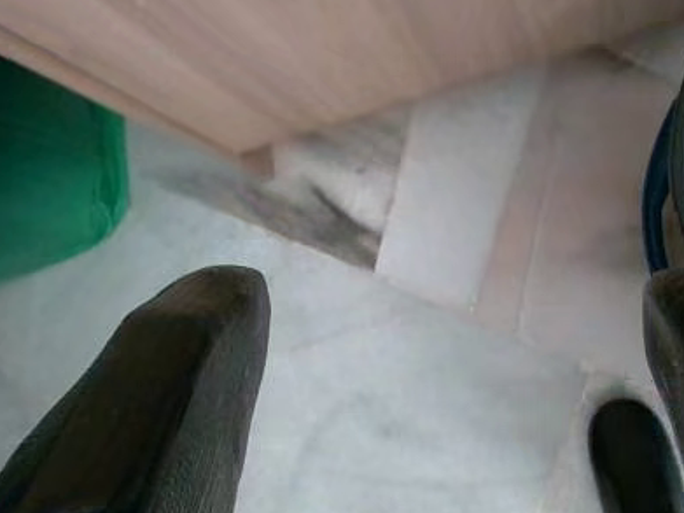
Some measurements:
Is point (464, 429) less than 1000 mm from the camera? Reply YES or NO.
YES
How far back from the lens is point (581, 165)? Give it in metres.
0.672 m, roughly.
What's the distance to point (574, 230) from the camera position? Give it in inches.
Its depth is about 26.3 in.
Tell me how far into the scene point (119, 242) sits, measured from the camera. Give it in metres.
Close to 0.854 m.
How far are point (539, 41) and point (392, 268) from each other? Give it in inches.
That's roughly 10.4 in.
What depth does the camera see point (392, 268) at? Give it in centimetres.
About 72.6 cm from the camera.
